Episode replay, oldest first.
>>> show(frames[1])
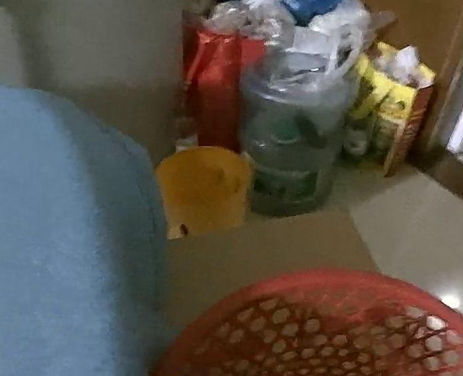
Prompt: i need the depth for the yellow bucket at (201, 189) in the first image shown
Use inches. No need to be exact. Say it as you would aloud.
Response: thirty-six inches

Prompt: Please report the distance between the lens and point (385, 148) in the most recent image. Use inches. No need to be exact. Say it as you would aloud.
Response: forty-five inches

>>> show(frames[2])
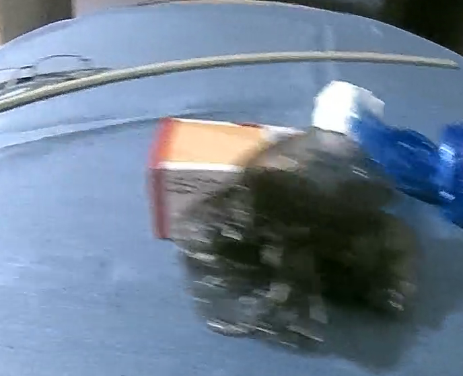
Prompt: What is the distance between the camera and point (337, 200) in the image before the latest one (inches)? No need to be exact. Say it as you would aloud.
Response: forty-four inches

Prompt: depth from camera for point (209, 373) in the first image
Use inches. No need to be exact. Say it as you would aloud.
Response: nine inches

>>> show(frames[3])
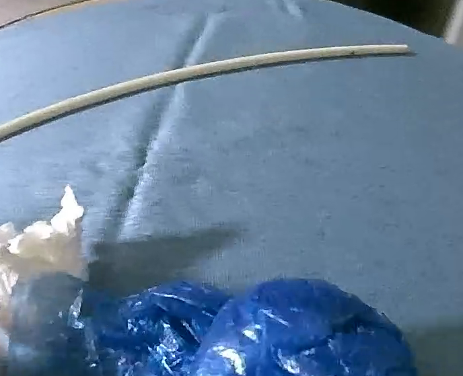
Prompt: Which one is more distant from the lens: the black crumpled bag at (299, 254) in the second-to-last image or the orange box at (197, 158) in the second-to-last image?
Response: the orange box

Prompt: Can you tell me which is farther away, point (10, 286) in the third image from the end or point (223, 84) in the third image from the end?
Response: point (223, 84) in the third image from the end

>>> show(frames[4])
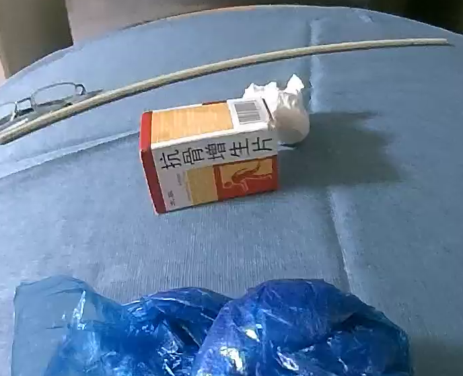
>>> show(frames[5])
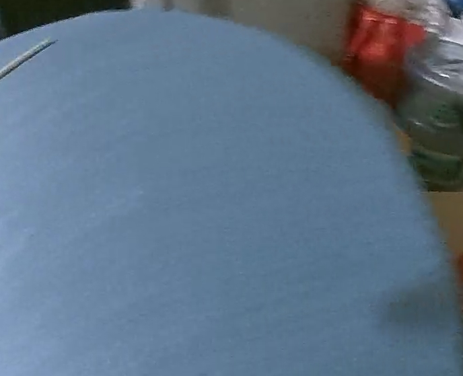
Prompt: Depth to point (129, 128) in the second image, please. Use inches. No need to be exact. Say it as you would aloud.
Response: thirteen inches

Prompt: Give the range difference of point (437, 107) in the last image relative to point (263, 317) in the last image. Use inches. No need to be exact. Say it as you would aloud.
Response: twenty-six inches

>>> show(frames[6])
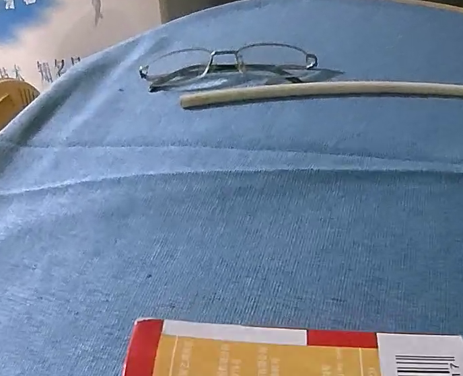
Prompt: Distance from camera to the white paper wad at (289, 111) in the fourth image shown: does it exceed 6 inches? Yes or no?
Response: yes

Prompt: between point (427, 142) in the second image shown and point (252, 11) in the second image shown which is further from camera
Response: point (252, 11) in the second image shown

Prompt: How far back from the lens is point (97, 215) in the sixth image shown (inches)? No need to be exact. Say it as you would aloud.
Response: nine inches

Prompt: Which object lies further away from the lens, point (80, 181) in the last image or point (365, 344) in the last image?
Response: point (80, 181) in the last image

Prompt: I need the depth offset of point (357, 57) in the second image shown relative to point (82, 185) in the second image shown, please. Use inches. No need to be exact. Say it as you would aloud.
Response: eight inches

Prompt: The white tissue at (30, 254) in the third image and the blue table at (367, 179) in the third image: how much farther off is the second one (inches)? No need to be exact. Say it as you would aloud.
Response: three inches

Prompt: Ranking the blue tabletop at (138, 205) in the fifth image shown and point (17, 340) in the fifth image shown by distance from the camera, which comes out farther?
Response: the blue tabletop at (138, 205) in the fifth image shown

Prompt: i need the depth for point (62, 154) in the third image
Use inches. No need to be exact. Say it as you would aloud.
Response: ten inches

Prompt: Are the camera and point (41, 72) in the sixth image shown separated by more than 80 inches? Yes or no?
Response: no

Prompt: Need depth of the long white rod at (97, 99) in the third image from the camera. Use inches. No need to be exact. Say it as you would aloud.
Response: eleven inches

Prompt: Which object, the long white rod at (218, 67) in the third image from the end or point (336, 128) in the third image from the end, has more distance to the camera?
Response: the long white rod at (218, 67) in the third image from the end

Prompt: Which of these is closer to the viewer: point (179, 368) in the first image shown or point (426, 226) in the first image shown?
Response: point (179, 368) in the first image shown

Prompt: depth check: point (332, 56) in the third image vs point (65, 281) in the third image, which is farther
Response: point (332, 56) in the third image

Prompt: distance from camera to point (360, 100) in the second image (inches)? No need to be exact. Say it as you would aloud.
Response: eleven inches

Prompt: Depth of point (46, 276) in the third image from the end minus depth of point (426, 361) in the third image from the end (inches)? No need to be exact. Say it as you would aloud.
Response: three inches

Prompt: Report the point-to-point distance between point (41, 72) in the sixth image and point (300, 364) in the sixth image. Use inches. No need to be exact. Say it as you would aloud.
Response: forty-eight inches

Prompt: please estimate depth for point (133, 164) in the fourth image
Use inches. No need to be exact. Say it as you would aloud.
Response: thirteen inches

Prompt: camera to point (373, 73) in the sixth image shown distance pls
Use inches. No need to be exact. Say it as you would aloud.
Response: twelve inches

